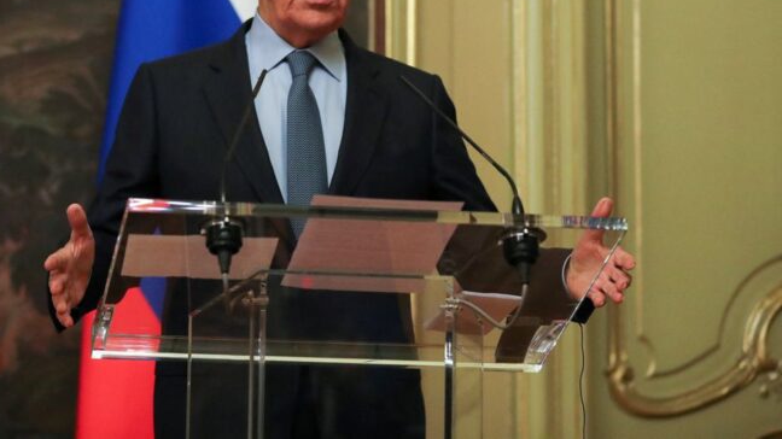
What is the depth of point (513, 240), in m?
4.383
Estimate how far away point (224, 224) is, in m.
4.219
